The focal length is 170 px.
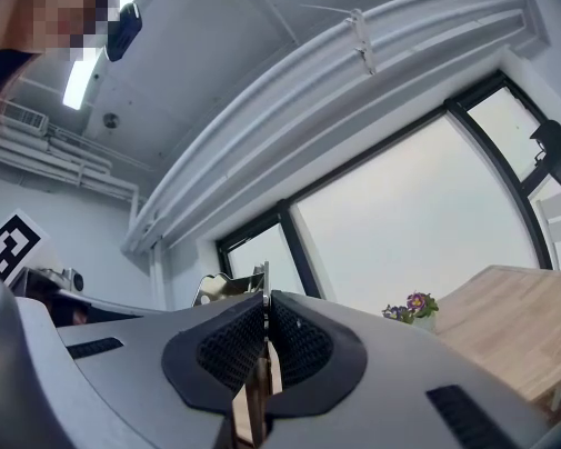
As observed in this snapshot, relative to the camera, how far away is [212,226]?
59.69 inches

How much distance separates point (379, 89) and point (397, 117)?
0.236 meters

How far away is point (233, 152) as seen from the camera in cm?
102.4

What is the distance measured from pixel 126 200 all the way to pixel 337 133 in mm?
2651

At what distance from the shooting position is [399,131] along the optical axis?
102.3 cm

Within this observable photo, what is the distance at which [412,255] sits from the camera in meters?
0.974

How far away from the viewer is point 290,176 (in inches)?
45.26

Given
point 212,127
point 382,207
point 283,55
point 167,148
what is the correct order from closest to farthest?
point 212,127 → point 382,207 → point 283,55 → point 167,148

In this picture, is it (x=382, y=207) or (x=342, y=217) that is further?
(x=342, y=217)

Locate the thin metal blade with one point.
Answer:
[230, 287]

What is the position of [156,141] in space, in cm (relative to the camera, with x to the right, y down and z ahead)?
(-172.6, -113.3, 180.1)

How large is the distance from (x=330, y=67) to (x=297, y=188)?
2.932 feet

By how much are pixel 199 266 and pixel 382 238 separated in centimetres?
161.7

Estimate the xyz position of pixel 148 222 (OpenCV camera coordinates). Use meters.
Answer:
(-1.276, 0.004, 1.348)

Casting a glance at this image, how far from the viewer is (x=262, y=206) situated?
4.728ft

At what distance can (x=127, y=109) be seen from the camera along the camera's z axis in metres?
1.254

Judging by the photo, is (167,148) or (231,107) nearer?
(231,107)

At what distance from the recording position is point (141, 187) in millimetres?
1998
